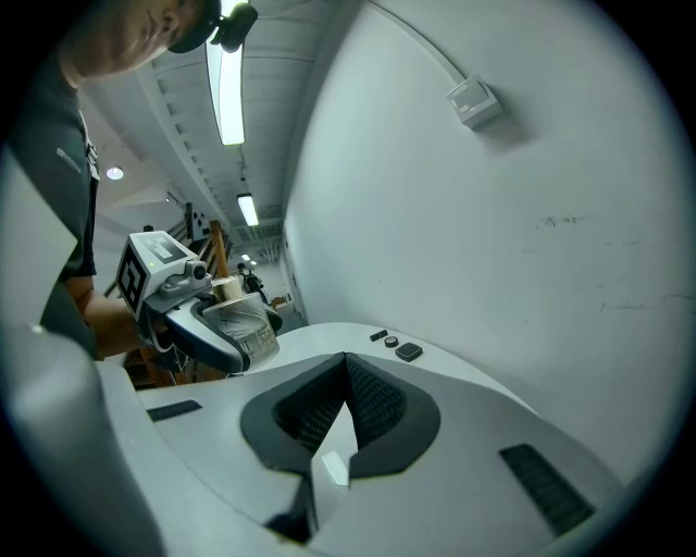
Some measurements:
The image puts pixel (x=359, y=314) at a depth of 37.6 inches.
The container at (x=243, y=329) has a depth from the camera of 5.6 inches.
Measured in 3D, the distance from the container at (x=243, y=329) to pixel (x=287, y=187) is 94.8 inches.
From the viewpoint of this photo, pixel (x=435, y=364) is 15.4 inches away.
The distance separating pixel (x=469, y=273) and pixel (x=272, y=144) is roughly 83.6 inches.
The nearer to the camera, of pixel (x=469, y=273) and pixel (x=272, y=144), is pixel (x=469, y=273).
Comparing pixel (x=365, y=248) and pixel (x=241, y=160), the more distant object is pixel (x=241, y=160).
